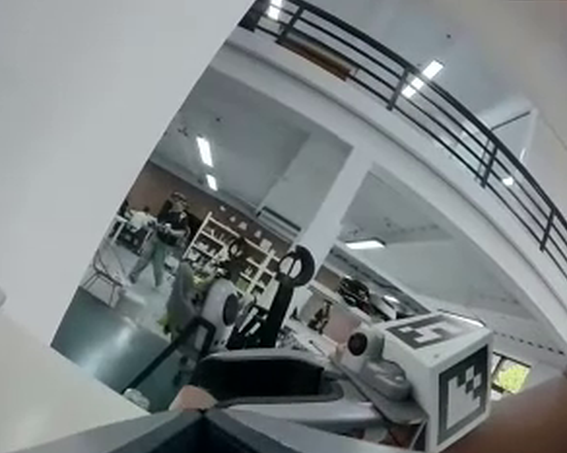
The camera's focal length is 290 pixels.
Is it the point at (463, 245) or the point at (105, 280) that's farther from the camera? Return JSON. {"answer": "point at (463, 245)"}
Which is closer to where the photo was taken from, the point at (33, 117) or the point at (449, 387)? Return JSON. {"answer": "point at (449, 387)"}
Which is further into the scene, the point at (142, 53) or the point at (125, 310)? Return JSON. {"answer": "point at (125, 310)"}
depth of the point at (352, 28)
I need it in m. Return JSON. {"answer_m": 2.59}
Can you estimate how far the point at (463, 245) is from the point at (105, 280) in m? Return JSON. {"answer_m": 3.39}
